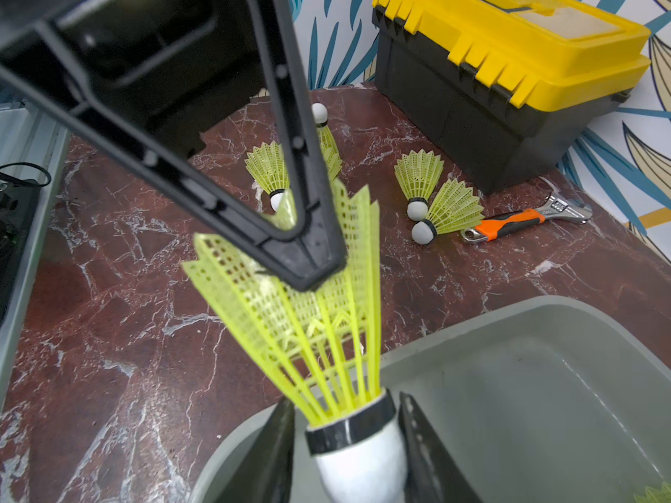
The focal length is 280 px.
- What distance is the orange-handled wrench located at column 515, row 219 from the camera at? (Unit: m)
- 0.357 m
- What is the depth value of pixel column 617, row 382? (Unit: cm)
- 23.4 cm
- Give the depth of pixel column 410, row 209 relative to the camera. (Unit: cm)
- 35.8 cm
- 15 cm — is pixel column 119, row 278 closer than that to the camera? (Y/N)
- N
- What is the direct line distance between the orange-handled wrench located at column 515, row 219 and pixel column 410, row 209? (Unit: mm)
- 137 mm
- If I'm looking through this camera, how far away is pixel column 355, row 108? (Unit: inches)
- 20.5 in
